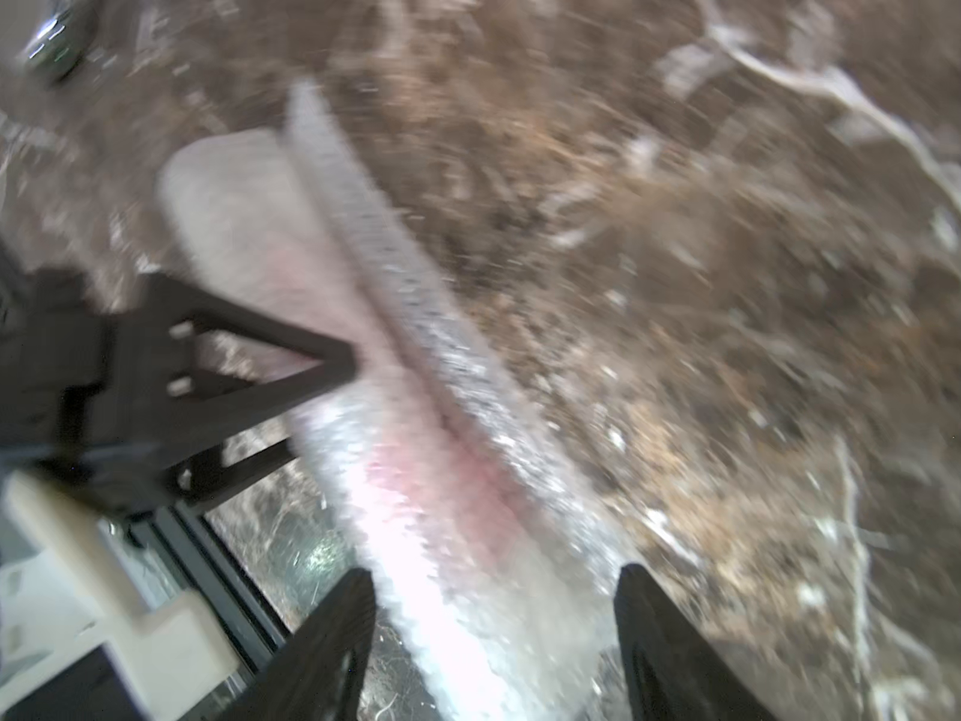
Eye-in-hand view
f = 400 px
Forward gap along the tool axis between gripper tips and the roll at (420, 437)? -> ~8.6 cm
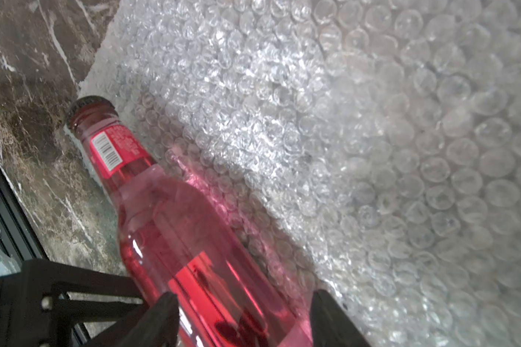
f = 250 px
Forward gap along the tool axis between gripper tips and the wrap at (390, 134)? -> ~4.1 cm
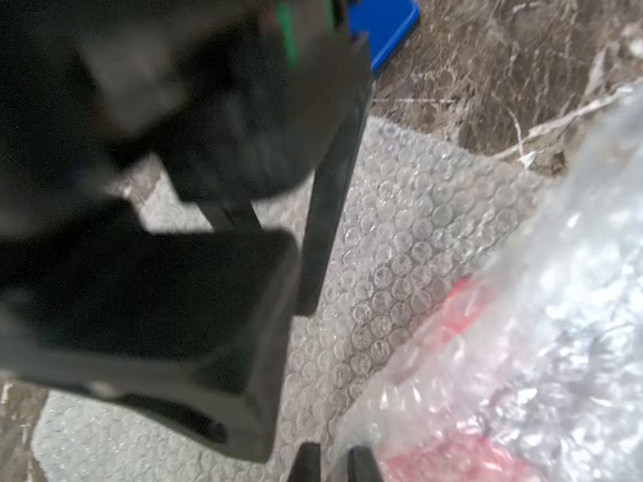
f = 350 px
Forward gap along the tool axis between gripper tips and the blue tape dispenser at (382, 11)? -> ~15.1 cm
